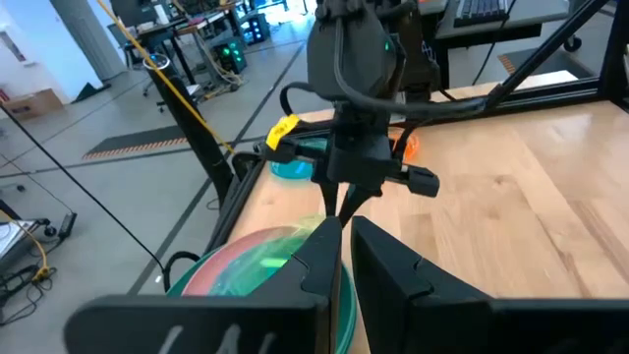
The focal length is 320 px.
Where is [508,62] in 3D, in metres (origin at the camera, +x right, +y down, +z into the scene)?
(1.787, -1.101, 2.948)

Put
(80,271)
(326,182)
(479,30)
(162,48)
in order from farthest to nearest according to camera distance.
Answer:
(162,48) → (80,271) → (479,30) → (326,182)

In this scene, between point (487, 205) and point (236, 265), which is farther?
point (487, 205)

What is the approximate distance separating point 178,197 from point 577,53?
368.1 cm

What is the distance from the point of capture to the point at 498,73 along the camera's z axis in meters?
2.788

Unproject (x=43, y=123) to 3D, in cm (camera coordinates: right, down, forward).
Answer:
(-471.4, -98.0, 542.4)

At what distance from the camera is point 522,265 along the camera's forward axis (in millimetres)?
398

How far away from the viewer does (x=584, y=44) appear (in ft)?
9.418

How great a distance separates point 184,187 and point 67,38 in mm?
5035

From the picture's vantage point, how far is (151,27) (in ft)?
13.951

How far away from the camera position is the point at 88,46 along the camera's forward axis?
5827 mm

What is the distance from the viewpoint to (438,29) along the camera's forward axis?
108.8cm

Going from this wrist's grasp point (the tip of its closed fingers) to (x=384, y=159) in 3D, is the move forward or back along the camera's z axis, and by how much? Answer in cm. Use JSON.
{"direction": "forward", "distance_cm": 17.0}

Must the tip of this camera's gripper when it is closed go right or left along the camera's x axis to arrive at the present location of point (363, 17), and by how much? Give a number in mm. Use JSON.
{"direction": "right", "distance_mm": 23}

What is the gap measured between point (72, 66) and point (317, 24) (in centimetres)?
732.0

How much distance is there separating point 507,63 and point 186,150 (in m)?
3.277

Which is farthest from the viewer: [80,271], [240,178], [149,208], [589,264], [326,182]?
[149,208]

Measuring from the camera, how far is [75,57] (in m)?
5.719

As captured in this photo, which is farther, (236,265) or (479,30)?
(479,30)

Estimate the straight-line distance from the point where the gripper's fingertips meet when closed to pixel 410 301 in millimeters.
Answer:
52

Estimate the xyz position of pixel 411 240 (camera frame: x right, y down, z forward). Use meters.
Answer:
(0.140, 0.090, 0.475)

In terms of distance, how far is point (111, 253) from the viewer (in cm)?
225.8

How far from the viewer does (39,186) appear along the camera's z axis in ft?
11.461

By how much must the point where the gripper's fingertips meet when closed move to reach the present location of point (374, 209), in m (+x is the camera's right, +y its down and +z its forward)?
(0.089, 0.032, 0.440)

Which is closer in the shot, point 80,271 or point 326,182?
point 326,182

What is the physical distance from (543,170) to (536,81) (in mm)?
365

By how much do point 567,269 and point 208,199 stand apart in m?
2.418
